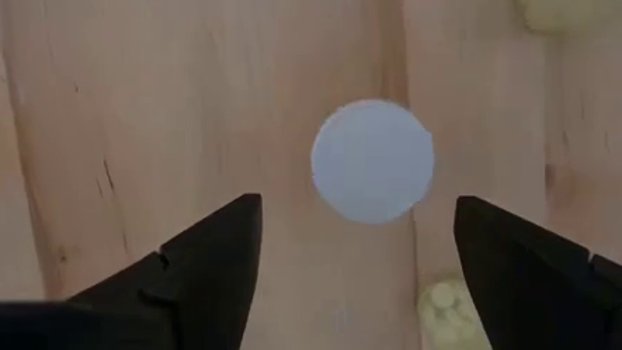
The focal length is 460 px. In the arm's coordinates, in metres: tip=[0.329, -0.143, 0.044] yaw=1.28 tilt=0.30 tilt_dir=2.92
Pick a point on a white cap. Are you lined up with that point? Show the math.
White cap: pixel (371, 155)
Spot straight below the gripper: (365, 219)
Offset right in the picture ≈ 0.001 m
Offset up in the picture ≈ 0.016 m
Picture right, in the arm's axes = (cos(yaw), sin(yaw)) = (cos(1.28), sin(1.28)) = (0.287, 0.958)
Picture up, in the arm's axes = (-sin(yaw), cos(yaw)) = (-0.958, 0.287)
Move = offset right × picture right + offset up × picture up = 0.001 × (0.287, 0.958) + 0.016 × (-0.958, 0.287) = (-0.015, 0.006) m
Goal = tip + move = (0.329, -0.143) + (-0.015, 0.006) = (0.314, -0.137) m
Distance to move = √((-0.015)² + 0.006²) = 0.016 m
Lined up (within 0.02 m)? 0.016 < 0.02, so yes
